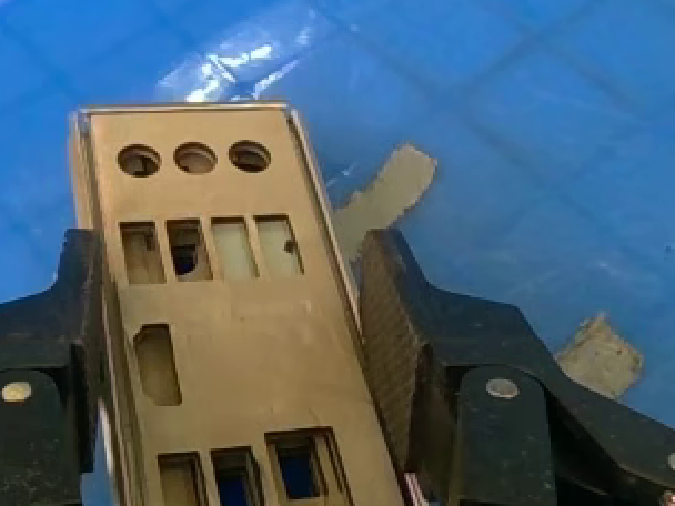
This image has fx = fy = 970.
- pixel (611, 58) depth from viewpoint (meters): 0.248
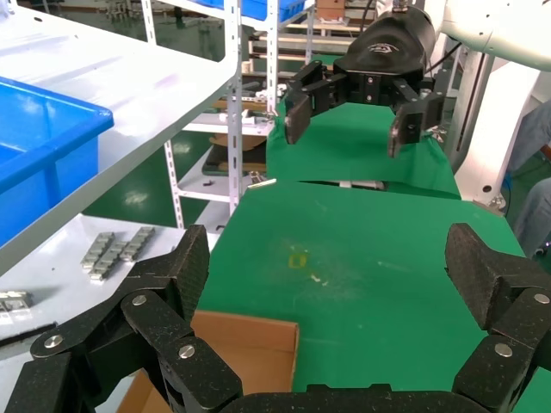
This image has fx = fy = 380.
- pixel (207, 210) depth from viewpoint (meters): 2.105
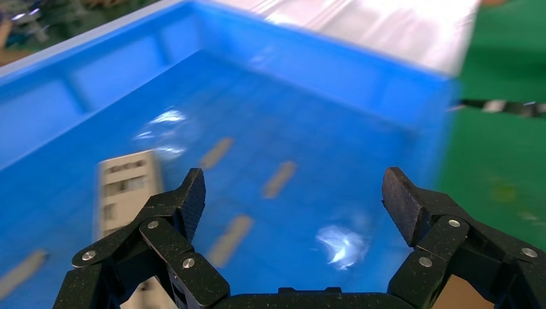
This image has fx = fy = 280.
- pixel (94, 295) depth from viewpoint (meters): 0.076
